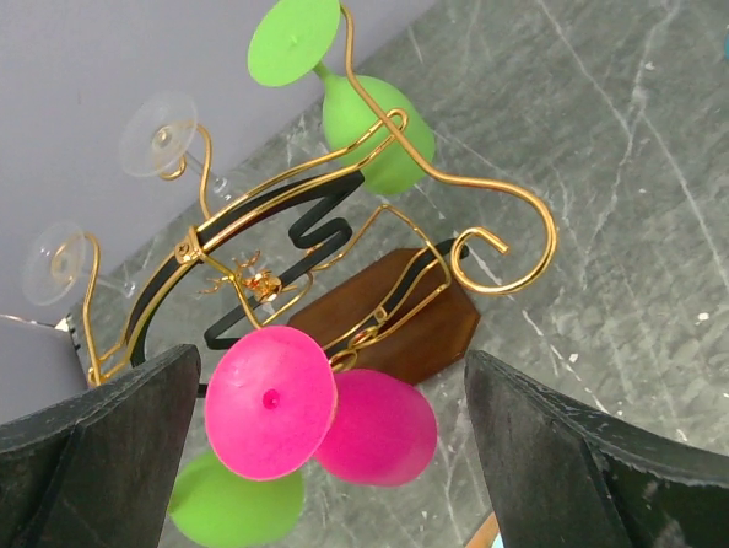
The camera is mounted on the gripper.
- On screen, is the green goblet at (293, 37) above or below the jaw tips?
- The green goblet at (293, 37) appears above the jaw tips in the picture.
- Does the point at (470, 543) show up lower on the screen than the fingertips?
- Yes.
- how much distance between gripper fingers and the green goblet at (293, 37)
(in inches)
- 10.2 inches, roughly.
